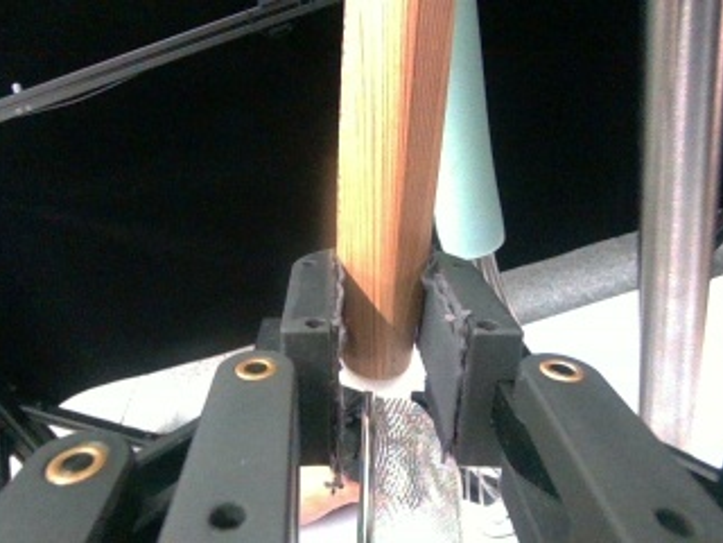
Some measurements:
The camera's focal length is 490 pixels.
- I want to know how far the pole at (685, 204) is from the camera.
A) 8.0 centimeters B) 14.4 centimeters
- B)
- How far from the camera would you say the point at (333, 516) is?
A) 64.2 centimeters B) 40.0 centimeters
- B)
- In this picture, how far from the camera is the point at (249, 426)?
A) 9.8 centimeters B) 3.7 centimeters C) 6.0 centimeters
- C)
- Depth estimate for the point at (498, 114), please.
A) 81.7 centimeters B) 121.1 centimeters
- B)
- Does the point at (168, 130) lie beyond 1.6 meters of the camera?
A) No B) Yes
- A)
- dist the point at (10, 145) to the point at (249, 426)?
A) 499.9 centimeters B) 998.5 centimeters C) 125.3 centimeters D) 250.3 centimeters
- C)
